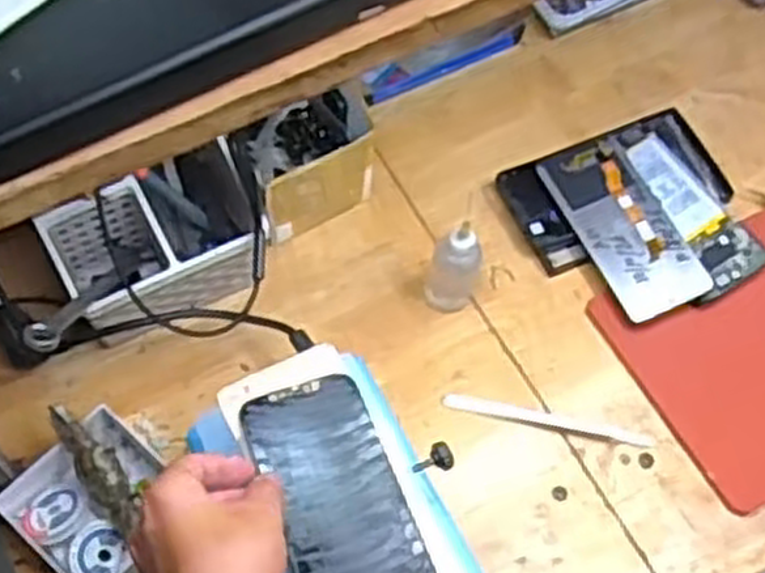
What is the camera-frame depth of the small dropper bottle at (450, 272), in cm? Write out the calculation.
Edge pixels: (468, 222), (443, 311)
Real size parallel to the image plane ≈ 7.0 cm
Size in pixels = √((468 - 443)² + (311 - 222)²) = 92 px
Focal length ≈ 1010 px
Distance = focal length × real size / size in pixels = 1010 × 7.0 / 92 = 76.8 cm
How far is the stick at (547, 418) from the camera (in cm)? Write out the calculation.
Edge pixels: (442, 399), (652, 444)
Real size parallel to the image plane ≈ 16.5 cm
Size in pixels = √((652 - 442)² + (444 - 399)²) = 215 px
Distance = focal length × real size / size in pixels = 1010 × 16.5 / 215 = 77.5 cm
